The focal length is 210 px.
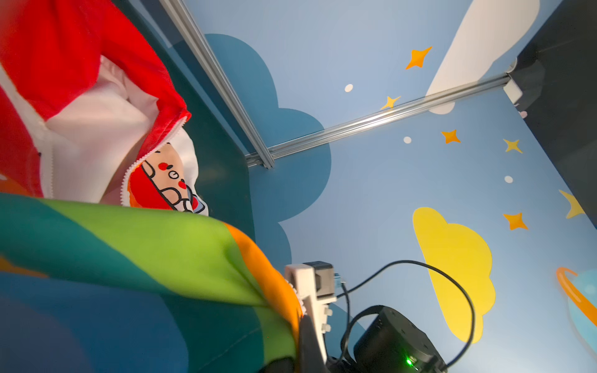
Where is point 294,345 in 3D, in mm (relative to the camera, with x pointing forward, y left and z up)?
(77, 0, -49)

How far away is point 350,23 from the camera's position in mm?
460

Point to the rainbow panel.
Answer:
(145,242)

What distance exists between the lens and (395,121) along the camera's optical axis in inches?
28.69

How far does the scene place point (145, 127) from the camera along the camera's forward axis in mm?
251

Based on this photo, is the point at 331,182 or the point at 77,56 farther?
the point at 331,182

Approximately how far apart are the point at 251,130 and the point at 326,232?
0.379 meters

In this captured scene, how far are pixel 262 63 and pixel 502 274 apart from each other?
0.801 m

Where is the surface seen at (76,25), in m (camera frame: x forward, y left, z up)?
(0.198, 0.206, 0.159)

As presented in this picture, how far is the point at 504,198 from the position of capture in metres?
0.596

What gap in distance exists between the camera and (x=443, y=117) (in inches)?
27.37

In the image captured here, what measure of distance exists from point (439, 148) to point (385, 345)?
0.668 meters

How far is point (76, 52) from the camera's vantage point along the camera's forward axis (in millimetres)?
199

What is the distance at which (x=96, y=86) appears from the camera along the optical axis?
0.721 feet

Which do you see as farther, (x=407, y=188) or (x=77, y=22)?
(x=407, y=188)

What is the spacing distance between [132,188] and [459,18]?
0.739 m

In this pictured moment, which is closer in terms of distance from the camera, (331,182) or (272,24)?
(272,24)

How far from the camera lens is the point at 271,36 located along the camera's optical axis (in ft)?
1.494
